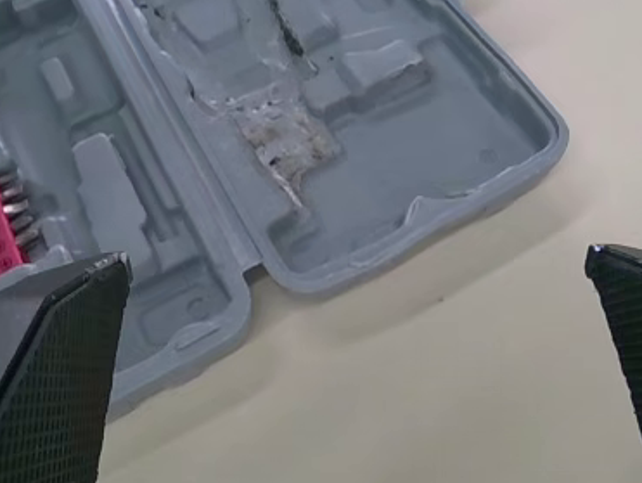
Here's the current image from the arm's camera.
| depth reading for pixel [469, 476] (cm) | 22.0 |
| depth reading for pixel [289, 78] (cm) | 28.1 |
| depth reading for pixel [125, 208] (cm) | 24.7 |
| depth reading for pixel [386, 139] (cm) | 26.5 |
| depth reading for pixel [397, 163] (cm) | 26.0 |
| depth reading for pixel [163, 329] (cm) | 23.6 |
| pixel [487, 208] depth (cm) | 25.7 |
